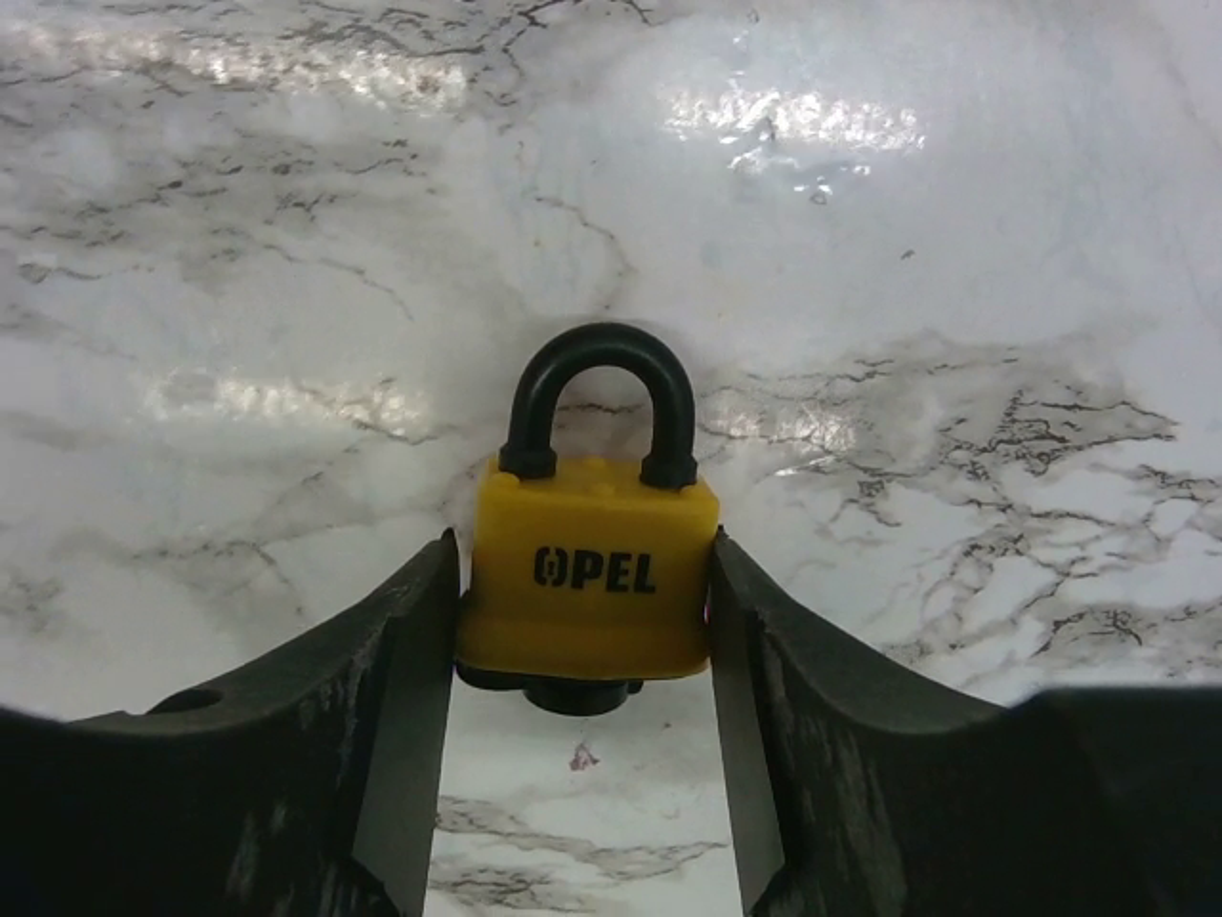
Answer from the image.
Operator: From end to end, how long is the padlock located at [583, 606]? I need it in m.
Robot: Roughly 0.075 m
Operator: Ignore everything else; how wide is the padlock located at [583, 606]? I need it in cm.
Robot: Roughly 4.4 cm
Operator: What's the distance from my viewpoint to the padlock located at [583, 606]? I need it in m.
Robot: Roughly 0.136 m
